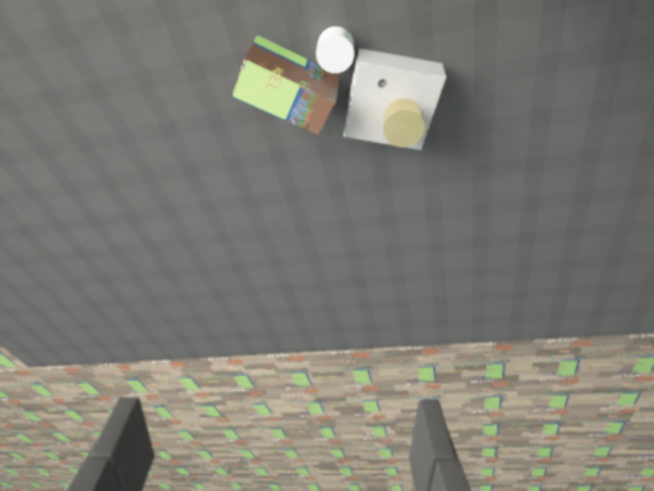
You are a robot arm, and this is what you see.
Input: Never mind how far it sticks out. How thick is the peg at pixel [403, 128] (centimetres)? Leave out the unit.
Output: 3.6
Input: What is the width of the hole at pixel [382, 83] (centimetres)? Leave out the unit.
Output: 0.8
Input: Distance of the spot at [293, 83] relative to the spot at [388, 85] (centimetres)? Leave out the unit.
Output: 8.4
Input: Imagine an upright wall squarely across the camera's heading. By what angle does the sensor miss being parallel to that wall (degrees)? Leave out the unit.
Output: 46
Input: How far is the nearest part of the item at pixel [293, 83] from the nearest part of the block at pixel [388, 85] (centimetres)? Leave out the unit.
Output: 1.3
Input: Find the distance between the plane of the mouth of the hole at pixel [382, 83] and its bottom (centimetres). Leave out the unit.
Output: 1.3
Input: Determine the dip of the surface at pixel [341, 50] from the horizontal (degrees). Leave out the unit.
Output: 0
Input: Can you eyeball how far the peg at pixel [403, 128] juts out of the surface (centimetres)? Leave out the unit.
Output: 2.2
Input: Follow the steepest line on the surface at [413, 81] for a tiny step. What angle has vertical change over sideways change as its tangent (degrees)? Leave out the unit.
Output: 0
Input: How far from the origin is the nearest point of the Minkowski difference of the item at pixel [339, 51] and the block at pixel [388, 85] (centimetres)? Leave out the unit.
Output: 0.5
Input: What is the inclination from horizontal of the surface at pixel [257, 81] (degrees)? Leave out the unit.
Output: 0
